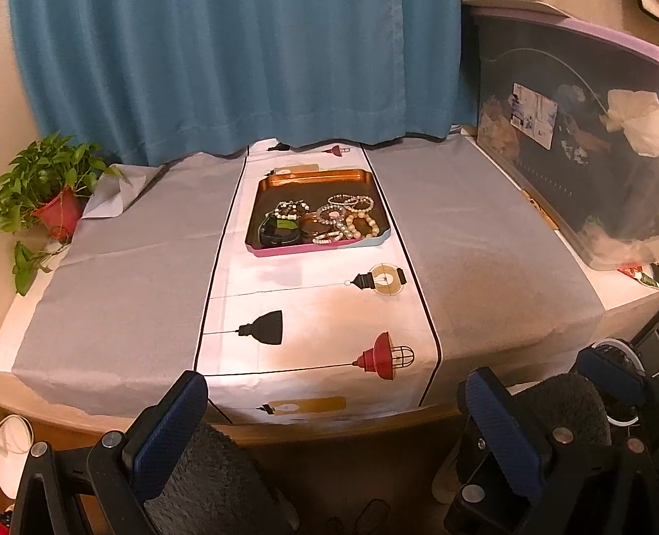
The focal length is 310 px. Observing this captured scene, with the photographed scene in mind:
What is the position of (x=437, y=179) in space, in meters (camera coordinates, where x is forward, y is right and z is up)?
(0.668, 0.251, 0.207)

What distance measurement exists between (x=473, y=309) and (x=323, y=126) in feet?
1.99

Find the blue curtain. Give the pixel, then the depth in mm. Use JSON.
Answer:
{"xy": [239, 45], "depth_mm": 613}

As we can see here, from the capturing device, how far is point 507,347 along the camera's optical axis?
369 millimetres

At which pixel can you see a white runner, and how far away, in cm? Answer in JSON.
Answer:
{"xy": [309, 323], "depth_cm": 41.5}

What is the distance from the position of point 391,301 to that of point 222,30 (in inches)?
29.29

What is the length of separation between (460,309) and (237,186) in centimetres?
56.5

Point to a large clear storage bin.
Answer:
(602, 154)

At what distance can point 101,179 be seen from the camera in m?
0.64

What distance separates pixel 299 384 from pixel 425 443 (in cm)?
58.1

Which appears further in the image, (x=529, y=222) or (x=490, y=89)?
(x=490, y=89)

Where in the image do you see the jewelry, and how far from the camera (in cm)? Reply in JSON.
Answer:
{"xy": [333, 221], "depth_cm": 56.1}

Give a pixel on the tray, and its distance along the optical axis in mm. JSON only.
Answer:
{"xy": [314, 179], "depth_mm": 690}

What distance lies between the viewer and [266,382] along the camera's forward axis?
363 millimetres

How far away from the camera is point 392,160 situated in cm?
74.7

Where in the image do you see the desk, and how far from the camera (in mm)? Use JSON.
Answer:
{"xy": [478, 254], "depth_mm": 486}

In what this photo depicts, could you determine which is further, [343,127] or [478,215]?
[343,127]

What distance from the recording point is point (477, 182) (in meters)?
0.65

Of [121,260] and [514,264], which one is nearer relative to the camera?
[514,264]

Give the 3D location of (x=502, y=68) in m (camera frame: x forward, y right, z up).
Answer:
(0.552, 0.421, 0.499)

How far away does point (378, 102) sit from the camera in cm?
68.4

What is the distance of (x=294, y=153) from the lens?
32.14 inches

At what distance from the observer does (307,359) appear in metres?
0.38
